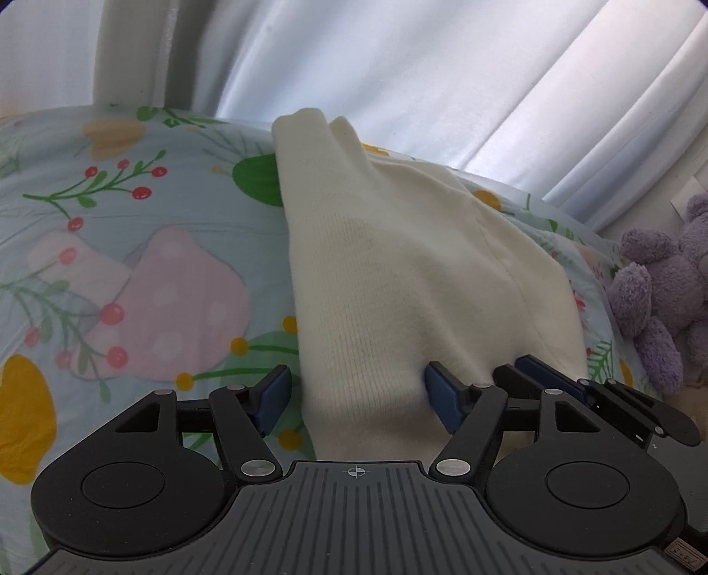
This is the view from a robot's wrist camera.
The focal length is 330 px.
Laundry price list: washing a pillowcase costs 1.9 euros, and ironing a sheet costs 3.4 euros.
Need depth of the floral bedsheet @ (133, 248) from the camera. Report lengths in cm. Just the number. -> 16.6
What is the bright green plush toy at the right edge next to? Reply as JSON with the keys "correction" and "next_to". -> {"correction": "the plush toy is purple, not bright green", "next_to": "the flower-patterned cloth"}
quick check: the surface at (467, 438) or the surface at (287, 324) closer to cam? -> surface at (467, 438)
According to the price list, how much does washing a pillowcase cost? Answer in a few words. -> 1.9 euros
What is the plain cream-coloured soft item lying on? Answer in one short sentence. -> It is lying on a cloth with a flower and berry pattern.
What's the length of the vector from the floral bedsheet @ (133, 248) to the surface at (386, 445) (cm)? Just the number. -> 17.7
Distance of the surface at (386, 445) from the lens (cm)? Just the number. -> 12.9
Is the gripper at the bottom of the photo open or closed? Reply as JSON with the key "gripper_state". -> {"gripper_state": "open"}
